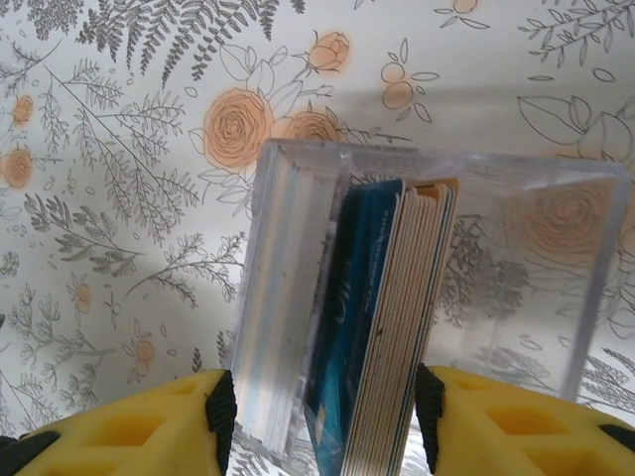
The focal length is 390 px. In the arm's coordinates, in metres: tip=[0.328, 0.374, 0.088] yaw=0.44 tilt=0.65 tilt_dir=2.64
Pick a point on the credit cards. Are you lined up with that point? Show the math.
Credit cards: pixel (382, 317)
Spot straight below the gripper: (342, 372)
Offset right in the image ≈ 0.010 m
Offset up in the image ≈ 0.015 m
Image right, in the arm's axes = (cos(yaw), sin(yaw)) = (cos(0.44), sin(0.44)) = (0.905, 0.426)
Image up, in the arm's axes = (-sin(yaw), cos(yaw)) = (-0.426, 0.905)
Move = offset right × image right + offset up × image up = 0.010 × (0.905, 0.426) + 0.015 × (-0.426, 0.905) = (0.003, 0.018) m
Goal = tip + move = (0.328, 0.374) + (0.003, 0.018) = (0.331, 0.392) m
Distance to move = √(0.003² + 0.018²) = 0.018 m
Lined up (within 0.02 m)? 0.018 < 0.02, so yes
